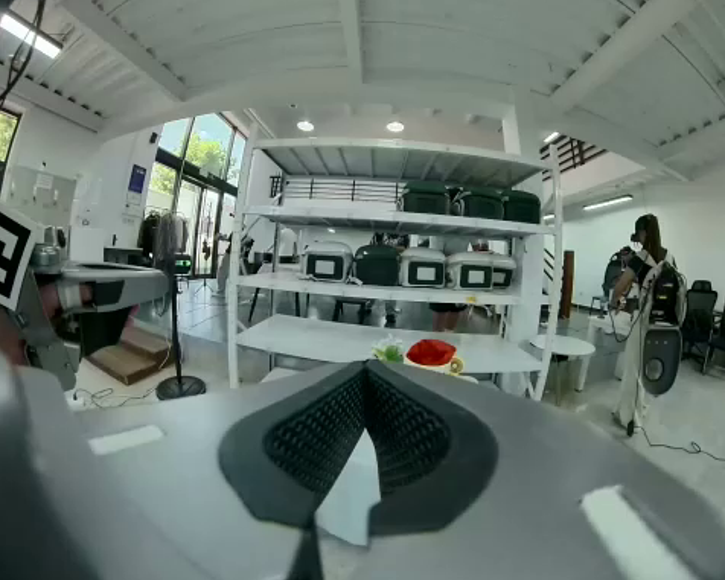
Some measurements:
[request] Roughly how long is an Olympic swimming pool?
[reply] 50 metres
[request] Say which is more distant from the camera: the spot at x=431, y=353 or the surface at x=559, y=264.
[reply] the surface at x=559, y=264
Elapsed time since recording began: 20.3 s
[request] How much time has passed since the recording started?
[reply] 20.3 seconds
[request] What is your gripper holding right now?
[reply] I don't see any clear object held in my gripper, though a white shape shows between its dark fingers.
[request] Which of the surface at x=230, y=128 and the surface at x=396, y=352 is at the greater distance from the camera?
[reply] the surface at x=230, y=128
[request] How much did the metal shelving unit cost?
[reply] I can't tell the shelving unit's price from a photo.
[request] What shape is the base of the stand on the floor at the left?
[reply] The base of the stand is round, like a flat disc.
